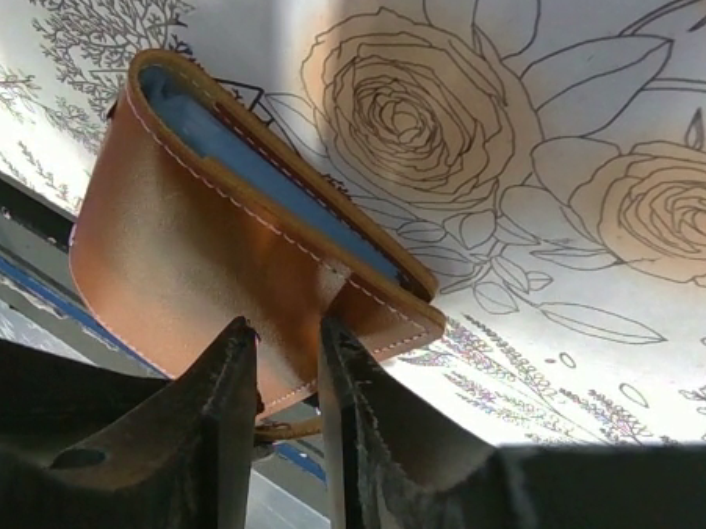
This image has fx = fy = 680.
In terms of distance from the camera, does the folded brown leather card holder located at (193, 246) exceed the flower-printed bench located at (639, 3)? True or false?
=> True
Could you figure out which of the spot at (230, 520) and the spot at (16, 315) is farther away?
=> spot at (16, 315)
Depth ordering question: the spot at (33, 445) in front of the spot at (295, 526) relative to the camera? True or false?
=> True
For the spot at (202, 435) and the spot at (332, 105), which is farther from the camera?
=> spot at (332, 105)
